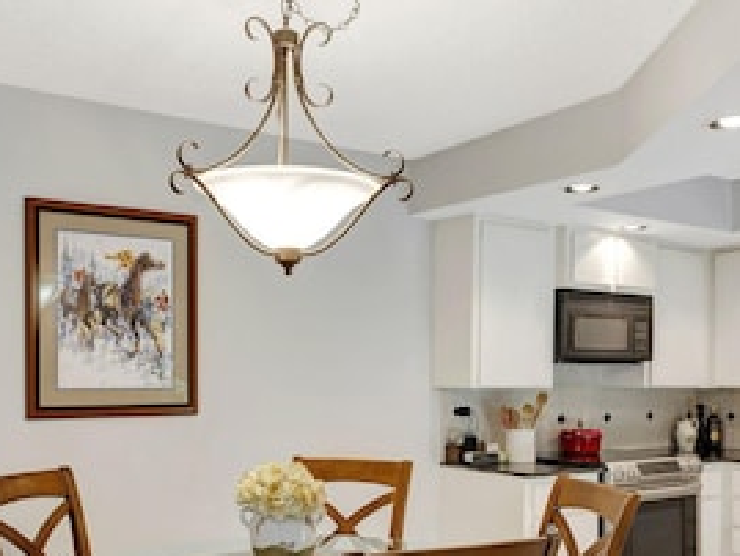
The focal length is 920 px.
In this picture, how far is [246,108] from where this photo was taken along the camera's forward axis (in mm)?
3777

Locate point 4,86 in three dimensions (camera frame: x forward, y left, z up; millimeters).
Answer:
(3472, 1361, 700)

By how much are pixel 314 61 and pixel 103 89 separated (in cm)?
87

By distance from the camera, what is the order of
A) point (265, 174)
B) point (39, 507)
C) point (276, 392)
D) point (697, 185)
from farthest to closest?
point (697, 185)
point (276, 392)
point (39, 507)
point (265, 174)

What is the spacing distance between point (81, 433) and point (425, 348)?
1.84 meters

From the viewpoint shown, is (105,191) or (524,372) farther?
(524,372)

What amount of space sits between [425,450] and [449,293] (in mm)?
813

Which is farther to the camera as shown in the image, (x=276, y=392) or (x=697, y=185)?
(x=697, y=185)

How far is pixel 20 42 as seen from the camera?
3.06 metres

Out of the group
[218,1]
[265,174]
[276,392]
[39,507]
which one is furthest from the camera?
[276,392]

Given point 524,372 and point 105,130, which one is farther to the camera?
point 524,372

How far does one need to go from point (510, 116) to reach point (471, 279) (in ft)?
3.05

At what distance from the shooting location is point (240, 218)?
2.43m

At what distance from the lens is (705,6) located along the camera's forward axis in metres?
2.60

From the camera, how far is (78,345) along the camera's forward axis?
353 centimetres

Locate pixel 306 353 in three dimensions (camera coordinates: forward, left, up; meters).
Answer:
(4.19, 0.29, -0.35)

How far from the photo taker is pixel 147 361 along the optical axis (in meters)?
3.69

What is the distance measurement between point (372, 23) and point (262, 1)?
0.35m

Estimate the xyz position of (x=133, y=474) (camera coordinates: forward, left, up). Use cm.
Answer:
(362, 96, -80)

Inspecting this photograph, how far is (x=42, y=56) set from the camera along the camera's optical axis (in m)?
3.19

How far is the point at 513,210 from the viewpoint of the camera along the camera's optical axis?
4.49m

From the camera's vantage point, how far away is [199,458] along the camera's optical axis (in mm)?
3795

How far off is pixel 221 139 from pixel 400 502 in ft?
5.75
